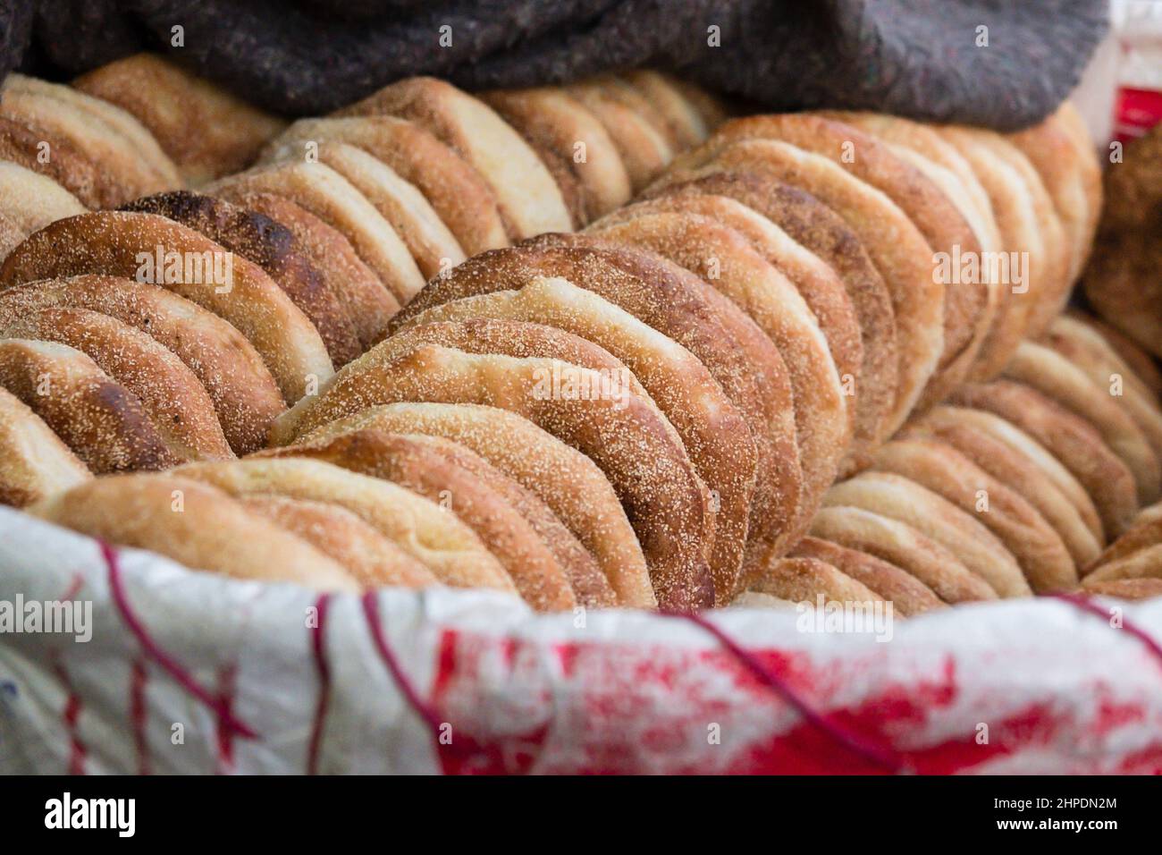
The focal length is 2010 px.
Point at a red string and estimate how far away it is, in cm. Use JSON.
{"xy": [796, 700], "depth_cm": 75.6}
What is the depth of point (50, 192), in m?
1.107
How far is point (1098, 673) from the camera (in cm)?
76.1
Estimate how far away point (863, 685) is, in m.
0.757
